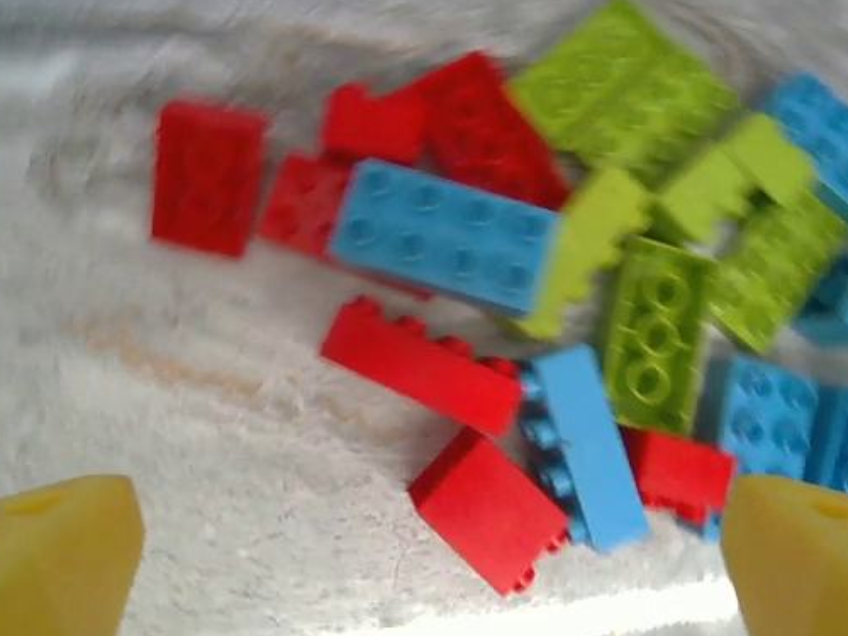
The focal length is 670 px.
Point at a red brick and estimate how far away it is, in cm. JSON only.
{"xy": [490, 513], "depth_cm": 20.4}
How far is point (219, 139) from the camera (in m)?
0.218
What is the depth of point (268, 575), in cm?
22.4
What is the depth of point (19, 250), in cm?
22.9
